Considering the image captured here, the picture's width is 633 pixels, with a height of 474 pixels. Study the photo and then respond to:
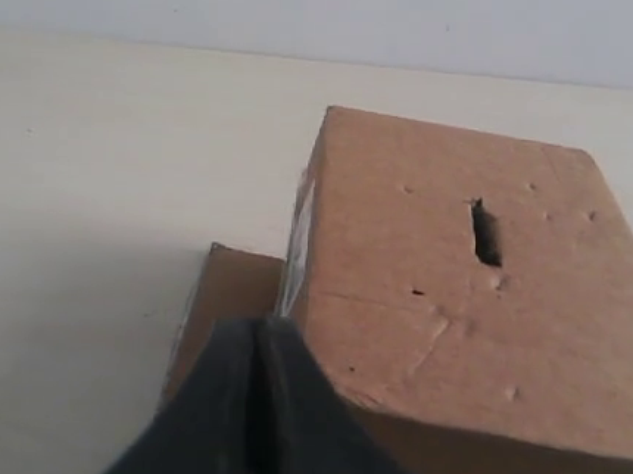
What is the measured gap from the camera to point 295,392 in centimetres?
9.2

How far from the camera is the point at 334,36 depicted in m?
0.661

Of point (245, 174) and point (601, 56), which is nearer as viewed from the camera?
point (245, 174)

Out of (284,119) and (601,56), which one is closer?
(284,119)

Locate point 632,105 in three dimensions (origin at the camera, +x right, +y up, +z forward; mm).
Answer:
(292, 124, 701)

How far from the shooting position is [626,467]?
8.73 inches

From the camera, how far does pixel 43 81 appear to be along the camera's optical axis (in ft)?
1.813

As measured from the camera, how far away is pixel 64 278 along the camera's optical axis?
0.386 metres

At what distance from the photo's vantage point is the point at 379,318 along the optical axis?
247mm

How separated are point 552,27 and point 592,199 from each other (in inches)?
15.74

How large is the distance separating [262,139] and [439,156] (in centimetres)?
22.3

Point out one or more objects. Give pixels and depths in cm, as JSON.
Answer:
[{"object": "box", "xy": [477, 345], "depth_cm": 24.6}]

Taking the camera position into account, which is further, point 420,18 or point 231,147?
point 420,18

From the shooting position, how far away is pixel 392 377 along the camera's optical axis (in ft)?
0.744

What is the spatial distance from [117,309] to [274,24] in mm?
362

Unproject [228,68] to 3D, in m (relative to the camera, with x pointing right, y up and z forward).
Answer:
(-0.077, 0.149, 0.626)

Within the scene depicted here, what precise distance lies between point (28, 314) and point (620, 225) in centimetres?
27.9

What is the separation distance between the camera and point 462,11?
660mm
